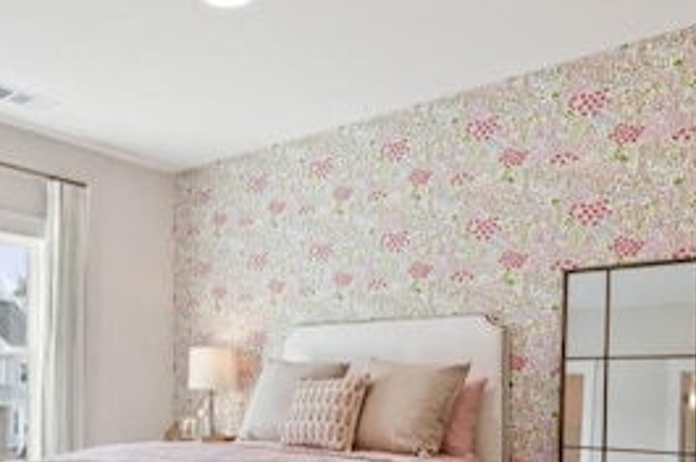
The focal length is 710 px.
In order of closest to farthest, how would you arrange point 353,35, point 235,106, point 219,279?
1. point 353,35
2. point 235,106
3. point 219,279

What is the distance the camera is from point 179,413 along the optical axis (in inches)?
194

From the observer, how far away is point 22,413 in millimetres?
4088

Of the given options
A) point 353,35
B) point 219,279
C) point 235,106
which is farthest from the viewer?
point 219,279

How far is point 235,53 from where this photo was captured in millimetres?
3446

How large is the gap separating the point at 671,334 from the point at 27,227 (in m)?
3.47

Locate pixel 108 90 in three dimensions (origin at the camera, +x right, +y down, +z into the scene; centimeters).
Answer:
(-128, -72, 377)

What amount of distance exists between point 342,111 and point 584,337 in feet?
5.93

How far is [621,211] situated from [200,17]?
2.04 m

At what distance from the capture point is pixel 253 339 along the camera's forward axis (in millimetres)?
4603

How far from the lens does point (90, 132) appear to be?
4397 mm

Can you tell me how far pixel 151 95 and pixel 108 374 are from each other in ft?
6.11

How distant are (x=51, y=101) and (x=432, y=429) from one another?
2664 mm

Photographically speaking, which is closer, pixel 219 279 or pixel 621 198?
pixel 621 198

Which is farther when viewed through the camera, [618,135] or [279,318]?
[279,318]

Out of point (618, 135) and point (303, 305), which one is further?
point (303, 305)

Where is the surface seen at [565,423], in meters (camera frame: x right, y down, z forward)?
(0.99, 0.92, 3.40)

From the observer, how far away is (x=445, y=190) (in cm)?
400

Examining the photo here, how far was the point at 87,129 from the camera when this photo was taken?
435 centimetres

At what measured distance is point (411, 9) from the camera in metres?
3.17

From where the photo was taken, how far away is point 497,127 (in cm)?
390

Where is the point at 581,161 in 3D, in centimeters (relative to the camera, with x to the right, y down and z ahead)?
(105, -29, 363)

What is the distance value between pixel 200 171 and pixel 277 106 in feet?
4.06
